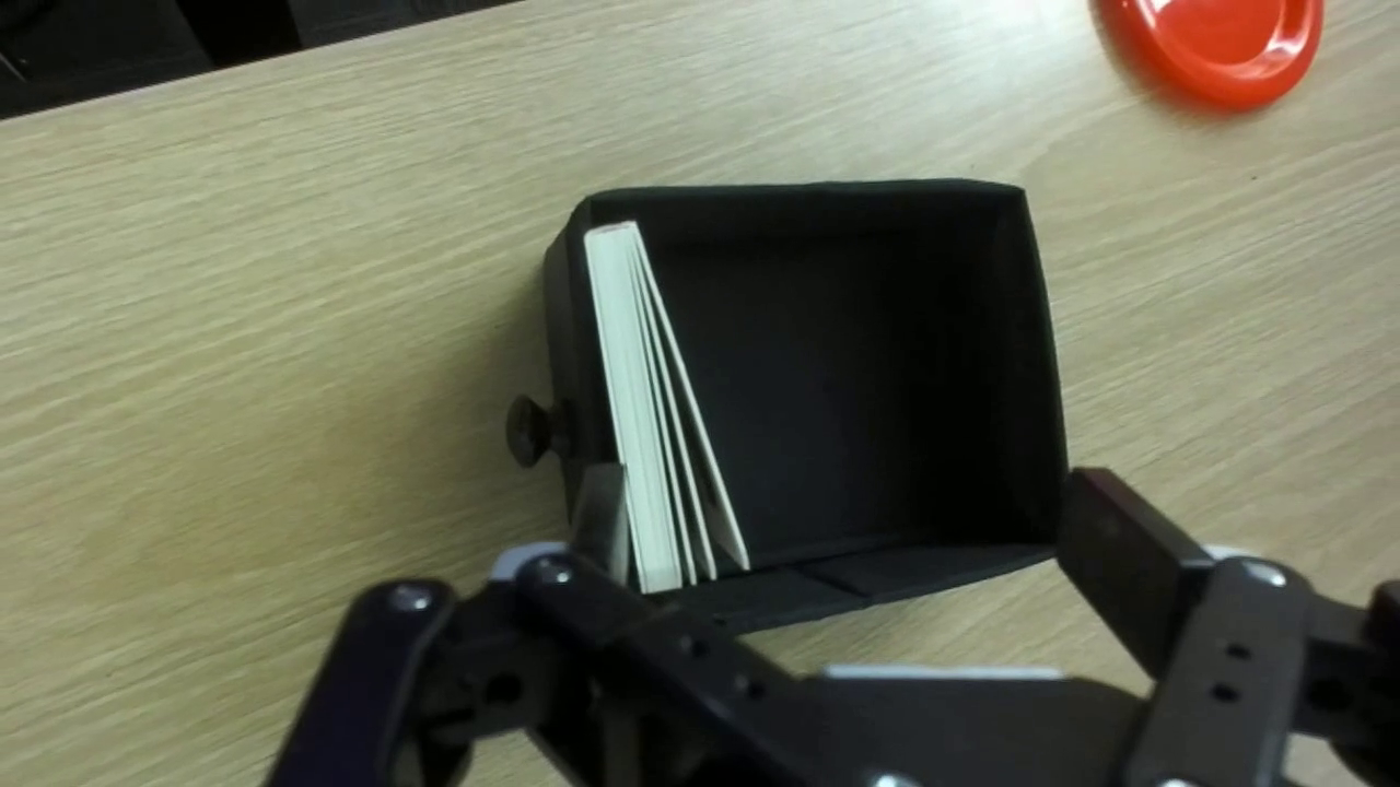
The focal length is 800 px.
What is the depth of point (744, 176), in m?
0.324
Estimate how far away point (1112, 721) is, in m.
0.088
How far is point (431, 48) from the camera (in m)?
0.290
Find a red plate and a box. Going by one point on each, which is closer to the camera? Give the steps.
Red plate: pixel (1227, 50), depth ≈ 40.2 cm
Box: pixel (853, 291), depth ≈ 33.0 cm
Depths: 33.0 < 40.2
Answer: box
